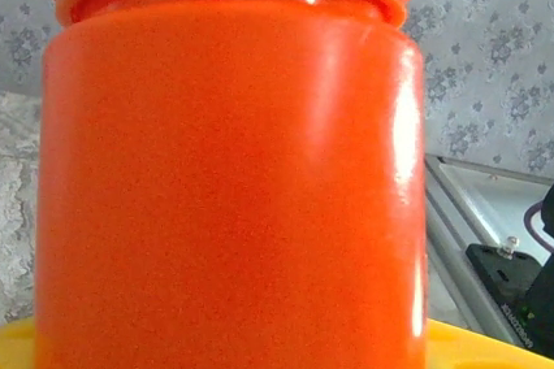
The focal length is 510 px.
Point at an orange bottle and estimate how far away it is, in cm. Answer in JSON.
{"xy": [230, 286], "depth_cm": 5.0}
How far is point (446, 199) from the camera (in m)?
0.578
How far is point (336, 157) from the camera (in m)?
0.052
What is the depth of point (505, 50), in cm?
62.5
